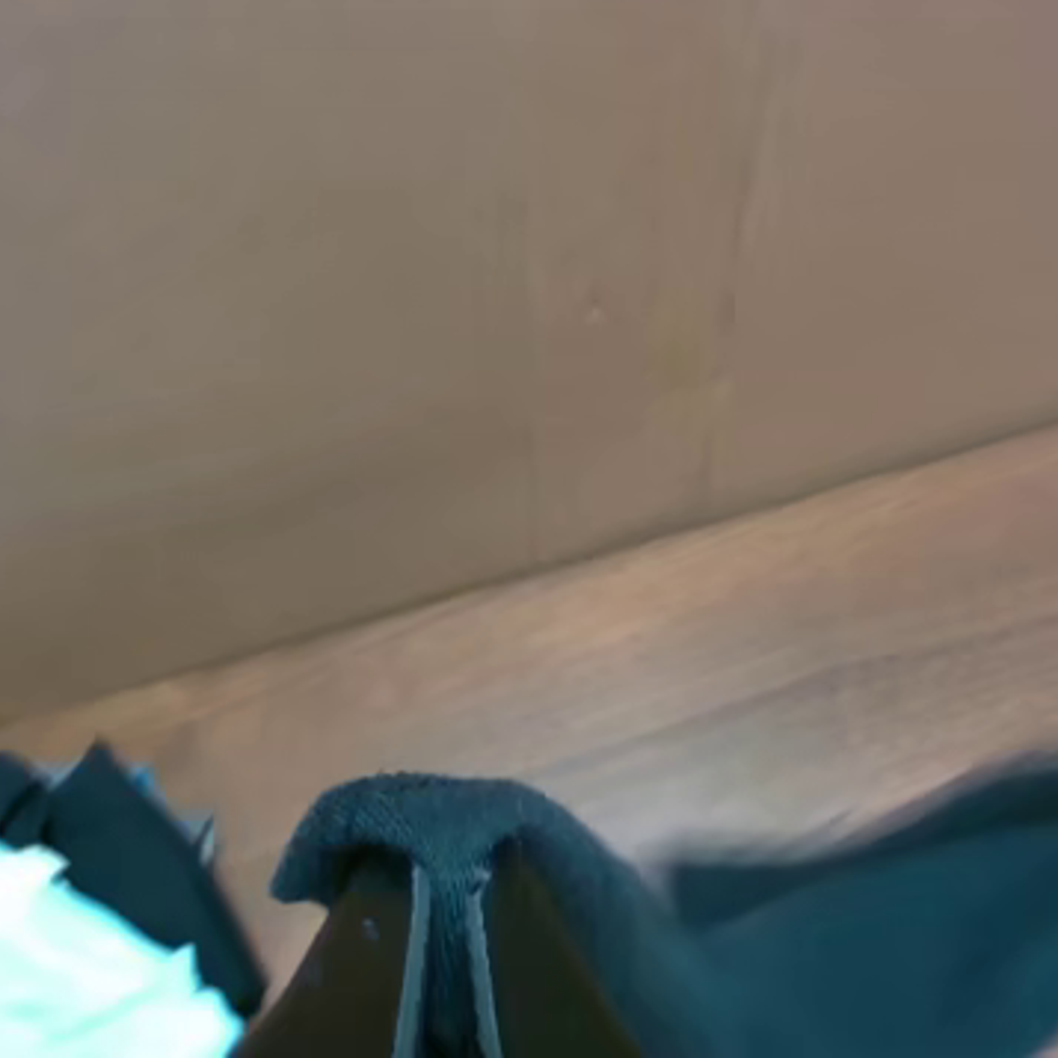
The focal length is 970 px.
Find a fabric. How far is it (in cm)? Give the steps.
Location: (90, 819)
Edge pixels: (1, 756), (241, 930)
Span in pixels = sqrt((241 - 1)^2 + (930 - 756)^2) = 296 px
Physical span: about 17.5 cm
Depth = focal length * physical span / span in pixels = 970 * 17.5 / 296 = 57.3 cm
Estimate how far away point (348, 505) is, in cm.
65.5
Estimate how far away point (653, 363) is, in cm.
65.0
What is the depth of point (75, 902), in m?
0.490
